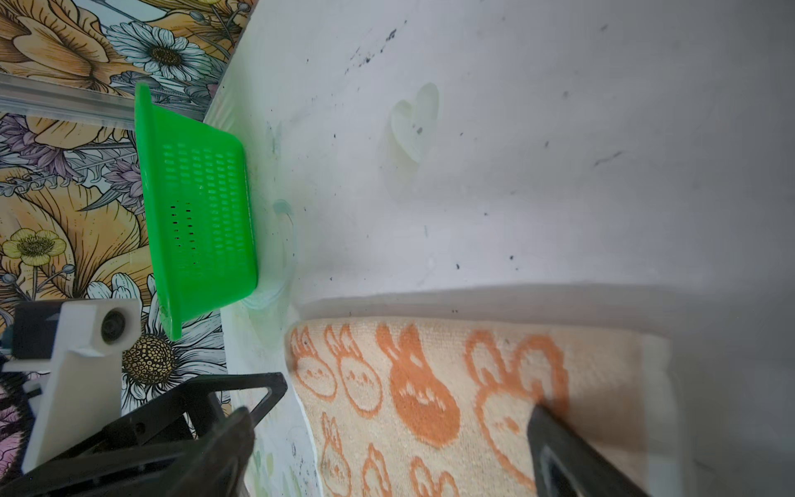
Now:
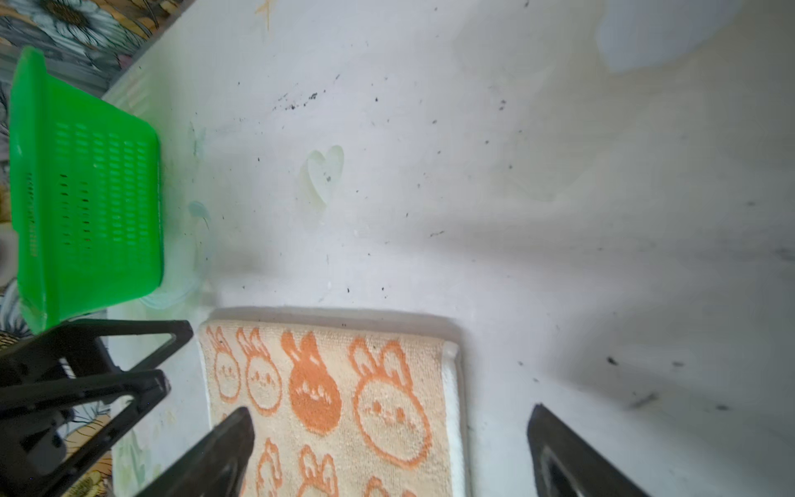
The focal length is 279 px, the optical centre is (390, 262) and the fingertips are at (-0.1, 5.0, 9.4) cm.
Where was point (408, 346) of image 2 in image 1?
[568, 340]
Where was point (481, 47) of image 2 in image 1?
out of view
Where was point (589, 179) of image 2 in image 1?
out of view
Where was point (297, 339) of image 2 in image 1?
[395, 334]
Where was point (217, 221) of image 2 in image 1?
[300, 215]
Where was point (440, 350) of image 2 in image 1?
[638, 347]
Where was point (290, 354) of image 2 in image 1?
[386, 352]
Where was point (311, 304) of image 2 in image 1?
[408, 289]
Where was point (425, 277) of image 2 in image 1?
[585, 229]
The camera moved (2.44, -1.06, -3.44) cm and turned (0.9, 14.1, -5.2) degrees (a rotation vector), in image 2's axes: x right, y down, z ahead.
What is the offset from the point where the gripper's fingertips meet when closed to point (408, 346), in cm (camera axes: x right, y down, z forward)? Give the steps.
In image 1: (568, 340)
Lens distortion: small
Without the rotation = (568, 340) rotated by (-0.9, -14.1, 5.2) degrees = (477, 347)
Parallax in x = 477 - 408 = 69 px
Pixels from centre = 477 - 390 = 87 px
Depth = (focal length * move right - pixels from centre * move ahead) / parallax = (279 * 2.44 - 87 * (-3.44)) / 69 = (680.76 - (-299.28)) / 69 = 980.04 / 69 = 14.2 cm
Right of the camera: about 0.9 cm
Down from the camera: about 4.0 cm
From the fingertips = (right, down, depth) - fingertips = (0.9, 4.0, 14.2) - (-0.1, 5.0, 9.4) = (1.0, -1.0, 4.8) cm
If I closed now, would that point be between the fingertips? no
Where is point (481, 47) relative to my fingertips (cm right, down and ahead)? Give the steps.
In image 1: out of view, so can't triangulate
Estimated depth: about 12.0 cm
Right of the camera: about 4.0 cm
Down from the camera: about -8.7 cm
From the fingertips = (right, down, depth) - fingertips = (4.0, -8.7, 12.0) - (-0.1, 5.0, 9.4) = (4.1, -13.7, 2.6) cm
If I closed now, would that point be between the fingertips? no
